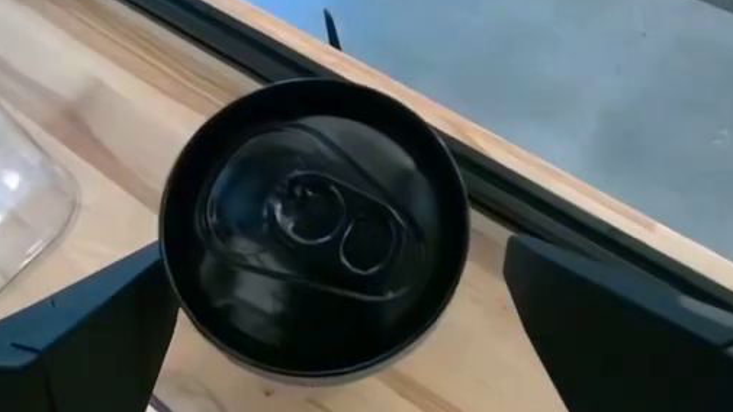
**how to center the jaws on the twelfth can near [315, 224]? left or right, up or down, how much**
Left by 0.01 m, then up by 0.02 m

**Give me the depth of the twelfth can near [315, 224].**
0.08 m

